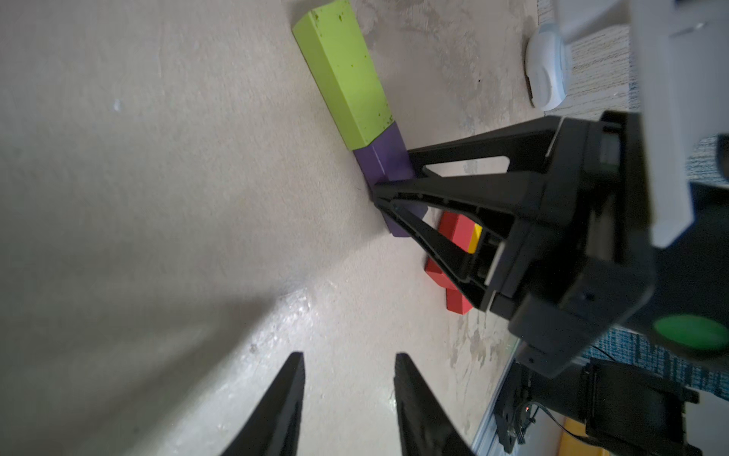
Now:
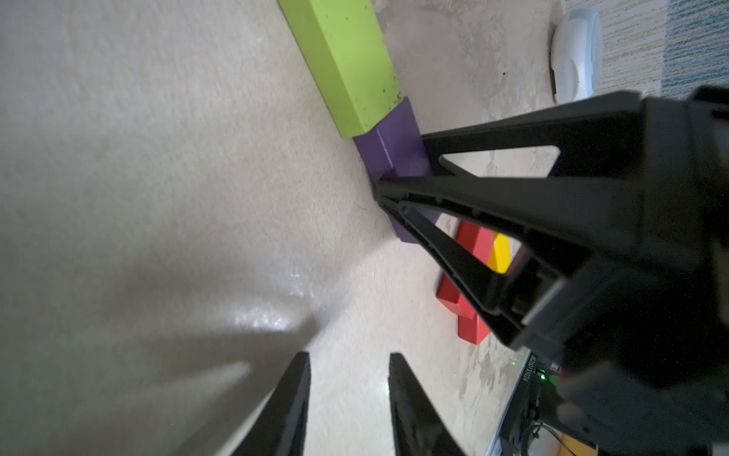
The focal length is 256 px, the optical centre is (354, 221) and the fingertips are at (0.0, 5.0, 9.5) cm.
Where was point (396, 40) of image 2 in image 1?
[382, 55]
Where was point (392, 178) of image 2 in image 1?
[384, 182]
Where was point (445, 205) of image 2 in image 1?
[425, 199]
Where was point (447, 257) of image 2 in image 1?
[430, 243]
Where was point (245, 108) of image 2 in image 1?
[268, 107]
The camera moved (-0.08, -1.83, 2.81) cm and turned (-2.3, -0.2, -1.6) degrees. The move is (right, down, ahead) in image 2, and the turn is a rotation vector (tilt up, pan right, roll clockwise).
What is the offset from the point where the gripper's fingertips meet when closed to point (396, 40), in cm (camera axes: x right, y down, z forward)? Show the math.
Same point in image 1: (382, 55)
Lens distortion: small
Corrected for the turn = (382, 55) rotated by (2.3, 0.2, 1.6) degrees = (389, 41)
Parallax in x = 389 - 396 = -7 px, too small to triangulate
Depth by eye ~ 13.1 cm
Right of the camera ~ 2.2 cm
Down from the camera ~ -8.7 cm
Offset = (right, down, depth) - fingertips = (2.2, -8.7, 13.1) - (0.0, 5.0, 9.5) = (2.2, -13.7, 3.6) cm
Is that point where the fingertips would close? no
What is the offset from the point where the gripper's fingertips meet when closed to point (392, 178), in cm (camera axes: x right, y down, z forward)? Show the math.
Same point in image 1: (384, 182)
Lens distortion: small
Corrected for the turn = (384, 182) rotated by (2.3, 0.2, 1.6) degrees = (386, 172)
Parallax in x = 386 - 392 = -6 px, too small to triangulate
Depth by eye ~ 11.2 cm
Right of the camera = (x - centre x) * depth / focal length = (392 - 354) * 11.2 / 256 = 1.7 cm
Down from the camera = (y - centre y) * depth / focal length = (178 - 221) * 11.2 / 256 = -1.9 cm
Offset = (right, down, depth) - fingertips = (1.7, -1.9, 11.2) - (0.0, 5.0, 9.5) = (1.7, -6.9, 1.7) cm
Is that point where the fingertips would close? no
